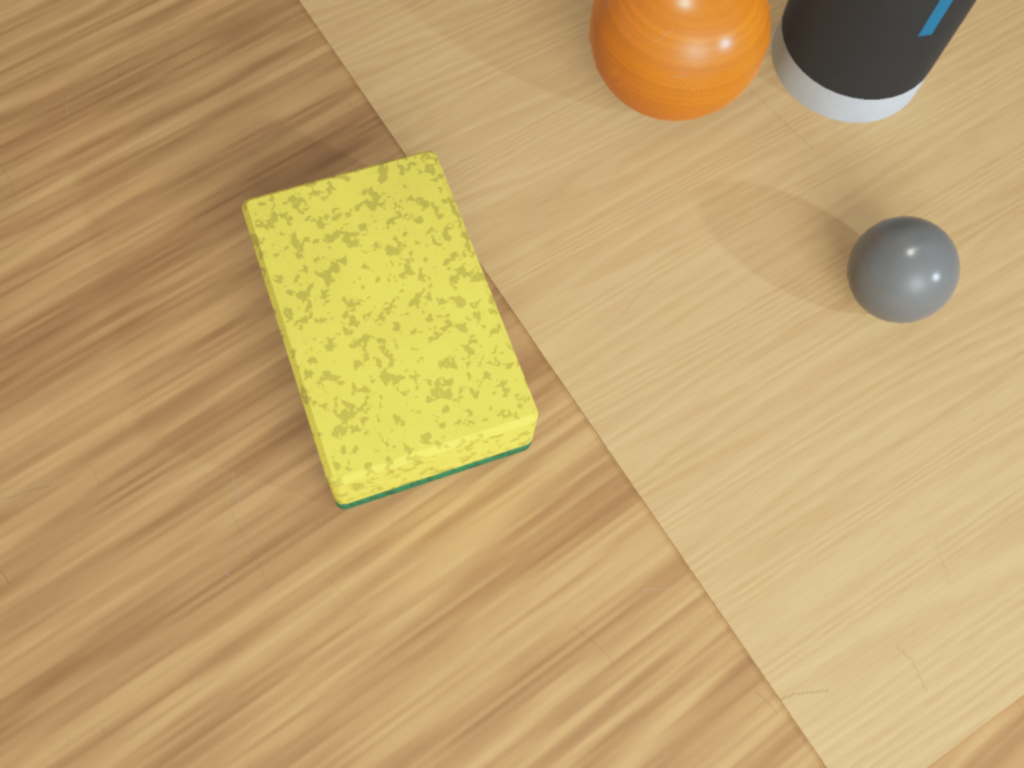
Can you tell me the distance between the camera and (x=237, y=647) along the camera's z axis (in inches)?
13.61

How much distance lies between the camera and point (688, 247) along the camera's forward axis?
1.340 feet

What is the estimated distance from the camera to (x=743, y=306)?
1.314 ft

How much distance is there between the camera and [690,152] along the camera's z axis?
0.424 metres

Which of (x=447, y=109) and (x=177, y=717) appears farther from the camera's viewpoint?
(x=447, y=109)

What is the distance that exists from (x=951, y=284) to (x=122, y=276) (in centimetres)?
29.6

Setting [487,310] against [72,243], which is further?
[72,243]

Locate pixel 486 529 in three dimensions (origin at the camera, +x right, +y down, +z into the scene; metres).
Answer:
(-0.009, 0.049, 0.365)

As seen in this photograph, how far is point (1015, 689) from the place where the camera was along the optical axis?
354 mm

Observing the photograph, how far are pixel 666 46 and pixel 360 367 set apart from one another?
157 millimetres

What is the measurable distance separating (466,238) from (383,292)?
0.115 ft

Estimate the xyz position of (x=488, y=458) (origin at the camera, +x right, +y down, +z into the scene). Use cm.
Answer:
(-0.8, 2.6, 36.7)

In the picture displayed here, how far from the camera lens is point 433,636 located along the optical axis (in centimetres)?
35.1

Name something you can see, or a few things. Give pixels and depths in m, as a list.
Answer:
- sponge (390, 328): 0.354 m

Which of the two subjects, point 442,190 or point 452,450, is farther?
point 442,190

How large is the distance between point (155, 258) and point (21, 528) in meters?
0.107

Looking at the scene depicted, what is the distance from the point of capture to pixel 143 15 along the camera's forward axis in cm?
43.5

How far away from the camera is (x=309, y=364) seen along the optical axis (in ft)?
1.141
